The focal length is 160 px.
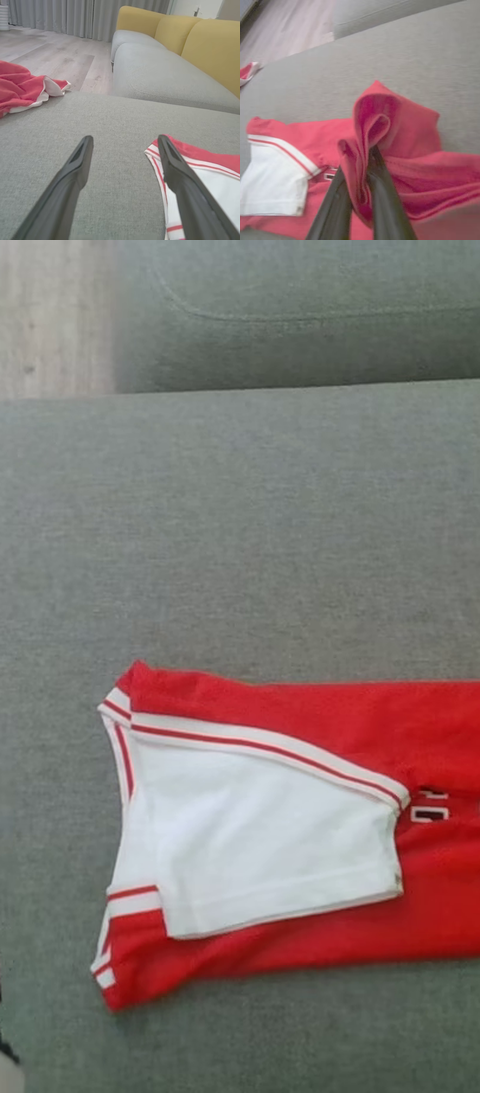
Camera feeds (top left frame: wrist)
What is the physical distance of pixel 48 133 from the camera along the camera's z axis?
0.872 ft

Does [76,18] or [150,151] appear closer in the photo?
[150,151]

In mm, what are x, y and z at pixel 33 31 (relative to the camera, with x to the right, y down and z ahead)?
(-1578, -1626, 3035)

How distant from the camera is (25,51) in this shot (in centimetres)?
189.5

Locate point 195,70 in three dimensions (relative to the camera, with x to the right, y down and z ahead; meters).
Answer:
(0.441, -0.289, 0.943)

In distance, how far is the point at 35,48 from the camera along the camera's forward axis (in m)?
2.058

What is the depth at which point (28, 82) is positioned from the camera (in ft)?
1.062

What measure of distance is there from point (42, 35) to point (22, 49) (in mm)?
1104

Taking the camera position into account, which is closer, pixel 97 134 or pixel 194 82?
pixel 97 134

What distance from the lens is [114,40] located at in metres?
1.904

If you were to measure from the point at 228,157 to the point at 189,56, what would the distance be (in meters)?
1.339

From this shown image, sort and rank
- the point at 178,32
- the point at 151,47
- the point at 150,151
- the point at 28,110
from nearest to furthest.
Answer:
1. the point at 150,151
2. the point at 28,110
3. the point at 151,47
4. the point at 178,32

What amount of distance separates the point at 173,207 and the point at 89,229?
9.9 cm

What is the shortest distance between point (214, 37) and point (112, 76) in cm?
93.6

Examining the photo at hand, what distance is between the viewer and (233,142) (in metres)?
0.324

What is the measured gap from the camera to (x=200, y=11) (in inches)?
75.65

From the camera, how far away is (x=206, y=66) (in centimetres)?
111.2

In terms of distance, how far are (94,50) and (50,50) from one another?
676mm

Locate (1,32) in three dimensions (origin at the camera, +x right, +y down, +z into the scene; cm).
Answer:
(-179.6, -132.1, 249.1)

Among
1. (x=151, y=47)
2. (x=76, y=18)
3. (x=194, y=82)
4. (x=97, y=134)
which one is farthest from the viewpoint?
(x=76, y=18)

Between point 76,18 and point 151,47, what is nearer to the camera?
point 151,47

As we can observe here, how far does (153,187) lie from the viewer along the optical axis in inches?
8.30

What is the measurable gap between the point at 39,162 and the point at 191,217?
20.9cm
